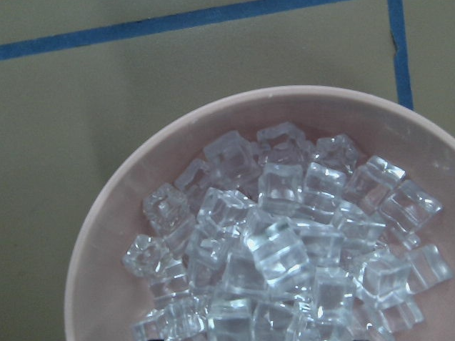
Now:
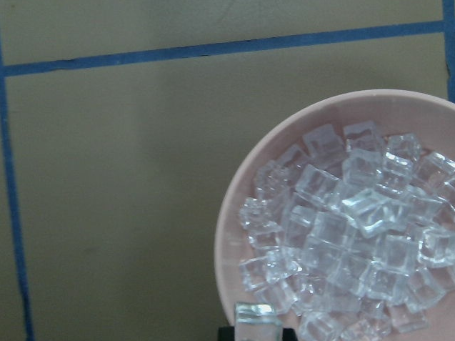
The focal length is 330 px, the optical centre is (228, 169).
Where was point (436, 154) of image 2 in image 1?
[376, 160]
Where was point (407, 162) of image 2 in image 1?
[339, 174]
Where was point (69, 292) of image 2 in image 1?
out of view
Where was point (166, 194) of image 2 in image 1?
[56, 227]
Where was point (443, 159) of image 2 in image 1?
[385, 165]
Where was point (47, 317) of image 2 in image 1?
out of view
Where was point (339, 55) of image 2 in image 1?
[256, 32]
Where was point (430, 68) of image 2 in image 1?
[372, 42]
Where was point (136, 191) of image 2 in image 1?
[17, 226]
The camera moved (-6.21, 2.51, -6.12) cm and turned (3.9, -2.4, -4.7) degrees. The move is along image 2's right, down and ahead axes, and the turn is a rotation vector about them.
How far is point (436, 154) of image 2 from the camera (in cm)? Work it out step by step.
In image 1: (376, 160)
Lens distortion: small
Corrected for the turn = (376, 160) rotated by (-3.9, 2.4, 4.7) degrees = (393, 196)
Disparity in x = 393 - 436 = -43 px
Pixels from centre = 393 - 228 = 165 px
Depth = (focal length * move right - pixels from centre * move ahead) / disparity = (330 * (-6.21) - 165 * (-6.12)) / (-43) = (-2049.3 - (-1009.8)) / (-43) = -1039.5 / (-43) = 24.2 cm
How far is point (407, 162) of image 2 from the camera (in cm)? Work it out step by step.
In image 1: (339, 174)
Lens distortion: small
Corrected for the turn = (339, 174) rotated by (-3.9, 2.4, 4.7) degrees = (353, 207)
Disparity in x = 353 - 407 = -54 px
Pixels from centre = 353 - 228 = 125 px
Depth = (focal length * move right - pixels from centre * move ahead) / disparity = (330 * (-6.21) - 125 * (-6.12)) / (-54) = (-2049.3 - (-765)) / (-54) = -1284.3 / (-54) = 23.8 cm
